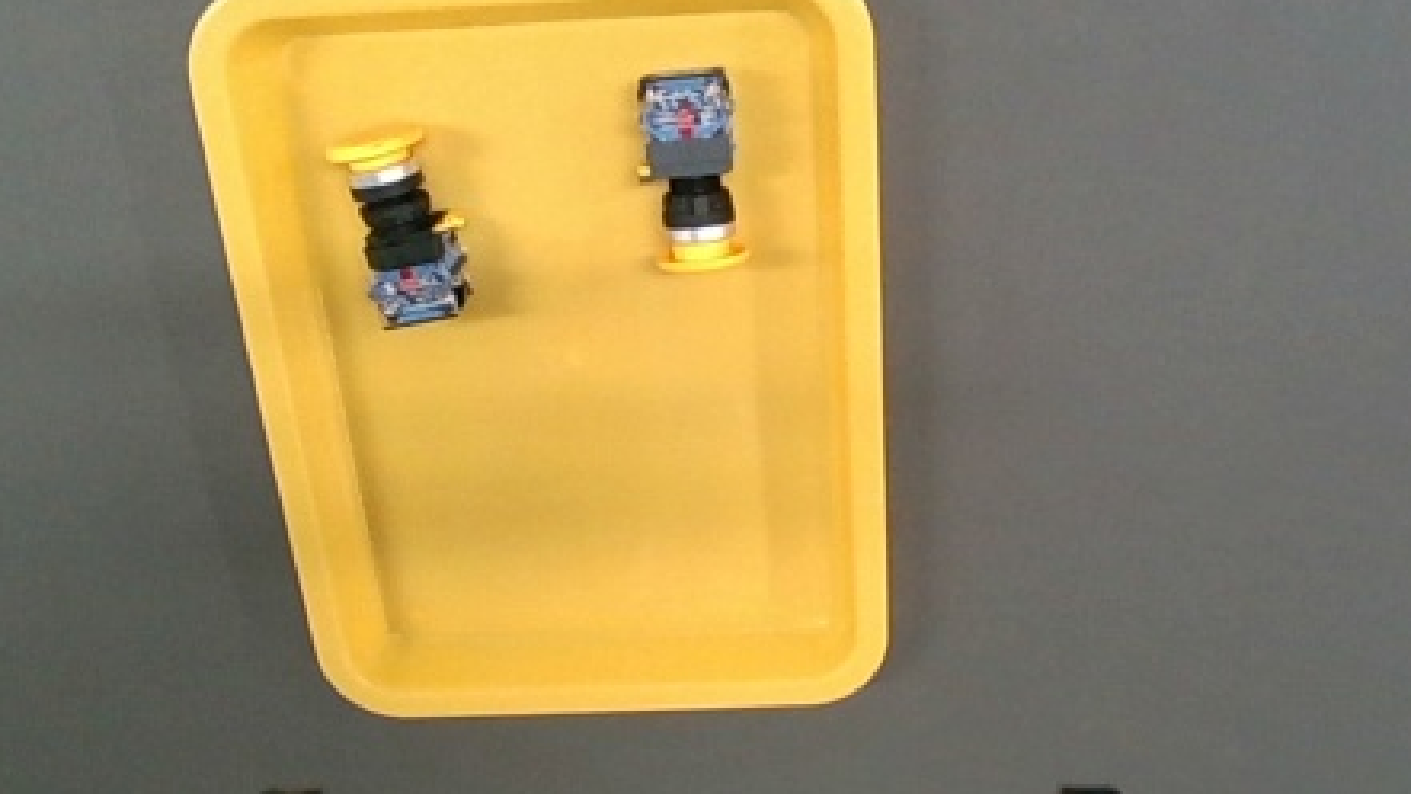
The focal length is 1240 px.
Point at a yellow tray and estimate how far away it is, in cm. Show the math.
Position in the image: (590, 494)
Opposite edges: (250, 355), (879, 322)
Apparent size = √((879 − 250)² + (355 − 322)²) = 630 px
True size ≈ 26.6 cm
Distance from the camera = focal length × true size / apparent size = 1240 × 26.6 / 630 = 52.4 cm
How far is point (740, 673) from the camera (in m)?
0.583
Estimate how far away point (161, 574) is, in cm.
59.7
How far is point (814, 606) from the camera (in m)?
0.592
